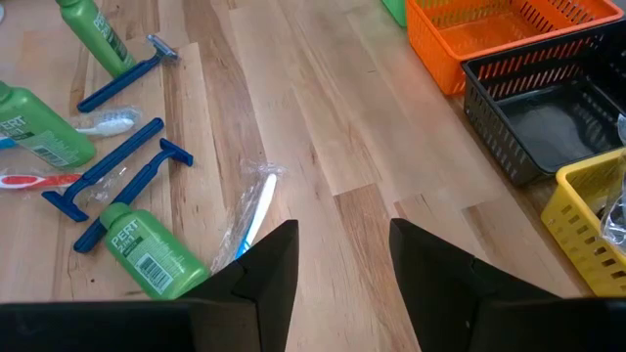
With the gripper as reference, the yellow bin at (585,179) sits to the right.
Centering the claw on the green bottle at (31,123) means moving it 24 centimeters left and 1 centimeter up.
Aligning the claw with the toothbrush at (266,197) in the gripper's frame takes 5 centimeters left and 5 centimeters down.
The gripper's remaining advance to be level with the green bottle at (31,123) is 15 centimeters.
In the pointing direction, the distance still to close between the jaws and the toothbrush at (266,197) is 14 centimeters.
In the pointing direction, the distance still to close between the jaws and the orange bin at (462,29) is 29 centimeters.
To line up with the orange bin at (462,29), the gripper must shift right.
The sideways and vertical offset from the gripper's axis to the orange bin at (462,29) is 15 centimeters right and 8 centimeters up.
